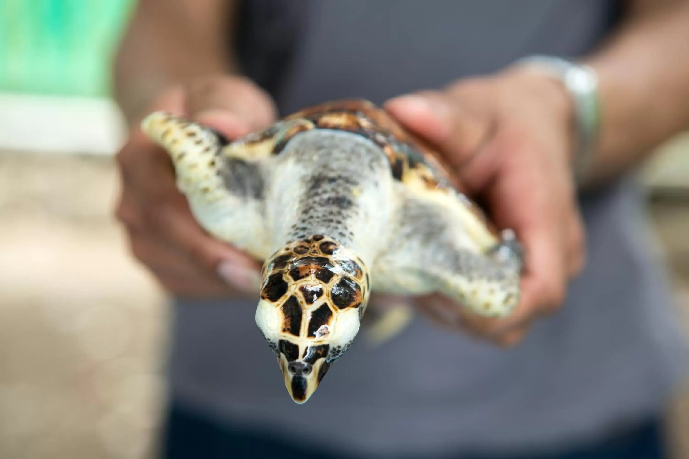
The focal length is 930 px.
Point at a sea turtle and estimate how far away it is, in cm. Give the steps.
Position in the image: (337, 224)
Opposite edges: (142, 127), (517, 298)
Span in pixels = √((517 − 142)² + (298 − 127)²) = 412 px
Physical span ≈ 17.5 cm
Distance = focal length × physical span ÷ span in pixels = 930 × 17.5 ÷ 412 = 39.5 cm
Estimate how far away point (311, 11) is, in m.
0.519
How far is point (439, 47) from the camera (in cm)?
52.6
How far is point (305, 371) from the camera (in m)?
0.333
